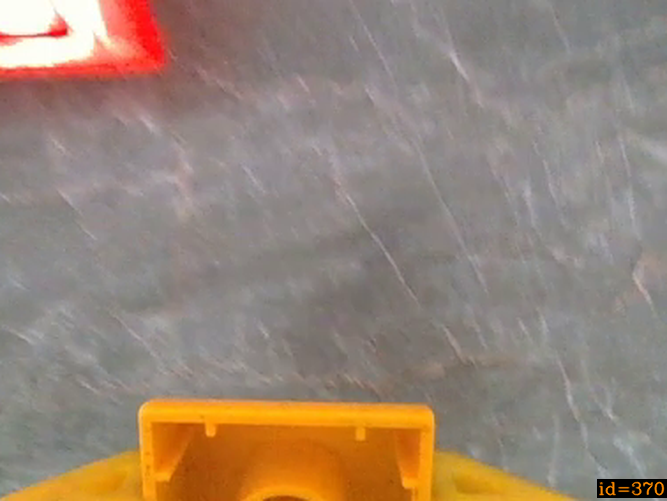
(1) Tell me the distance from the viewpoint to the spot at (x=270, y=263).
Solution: 0.165 meters
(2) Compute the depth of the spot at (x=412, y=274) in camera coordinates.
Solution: 0.162 meters
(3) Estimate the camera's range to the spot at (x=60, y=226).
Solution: 0.170 meters
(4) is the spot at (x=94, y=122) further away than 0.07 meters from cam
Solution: yep
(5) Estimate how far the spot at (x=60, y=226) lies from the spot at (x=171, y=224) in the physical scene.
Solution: 0.029 meters
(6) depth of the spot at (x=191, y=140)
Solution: 0.167 meters
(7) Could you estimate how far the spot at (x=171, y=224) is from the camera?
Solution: 0.168 meters
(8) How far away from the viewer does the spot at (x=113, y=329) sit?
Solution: 0.169 meters
